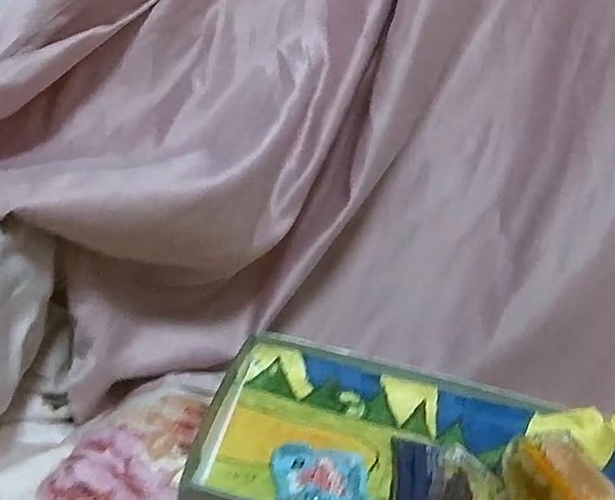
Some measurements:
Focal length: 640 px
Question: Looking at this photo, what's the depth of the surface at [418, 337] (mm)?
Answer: 670

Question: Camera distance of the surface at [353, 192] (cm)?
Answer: 56

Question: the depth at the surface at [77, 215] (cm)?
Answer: 40

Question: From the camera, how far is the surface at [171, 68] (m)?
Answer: 0.57

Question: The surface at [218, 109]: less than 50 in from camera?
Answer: Yes.

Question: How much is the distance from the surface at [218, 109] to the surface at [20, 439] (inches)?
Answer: 13

